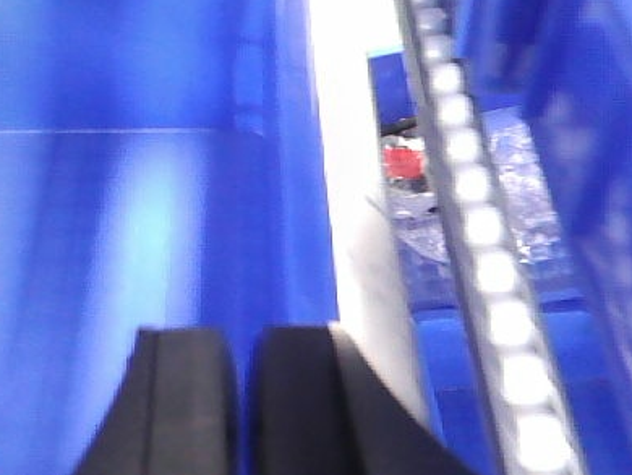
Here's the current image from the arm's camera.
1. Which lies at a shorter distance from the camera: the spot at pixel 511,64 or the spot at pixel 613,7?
spot at pixel 613,7
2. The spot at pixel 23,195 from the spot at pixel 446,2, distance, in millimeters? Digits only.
370
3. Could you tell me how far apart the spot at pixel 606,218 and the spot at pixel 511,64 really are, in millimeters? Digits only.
161
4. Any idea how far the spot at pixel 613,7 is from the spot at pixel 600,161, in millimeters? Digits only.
83
